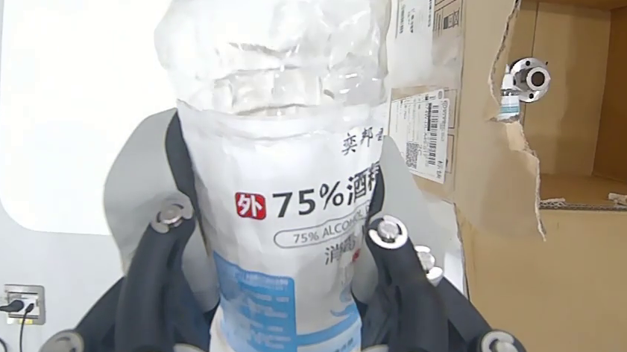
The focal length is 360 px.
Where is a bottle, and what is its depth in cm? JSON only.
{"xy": [272, 50], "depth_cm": 7.9}
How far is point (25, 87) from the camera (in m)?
0.396
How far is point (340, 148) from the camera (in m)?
0.087
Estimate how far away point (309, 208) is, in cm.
9.2
